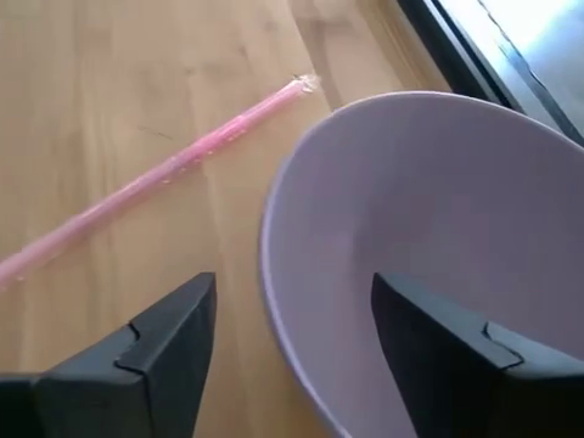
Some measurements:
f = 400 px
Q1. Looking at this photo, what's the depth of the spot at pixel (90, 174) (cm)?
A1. About 20.5 centimeters.

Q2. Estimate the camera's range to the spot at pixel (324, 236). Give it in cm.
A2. About 16.8 centimeters.

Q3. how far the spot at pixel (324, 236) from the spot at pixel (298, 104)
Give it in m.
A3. About 0.123 meters.

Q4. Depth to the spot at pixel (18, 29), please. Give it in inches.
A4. About 9.9 inches.

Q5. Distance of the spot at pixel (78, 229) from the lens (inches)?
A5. About 7.4 inches.

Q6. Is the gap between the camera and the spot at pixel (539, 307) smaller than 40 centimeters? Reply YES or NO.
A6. YES.

